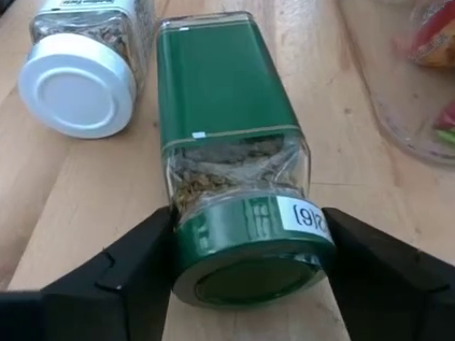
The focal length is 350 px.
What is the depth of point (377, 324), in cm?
7.4
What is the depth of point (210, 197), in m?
0.088
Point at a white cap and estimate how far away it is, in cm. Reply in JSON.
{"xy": [76, 83], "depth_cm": 13.6}
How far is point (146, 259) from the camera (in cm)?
7.2
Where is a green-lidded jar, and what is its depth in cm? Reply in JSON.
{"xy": [256, 250], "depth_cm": 7.8}
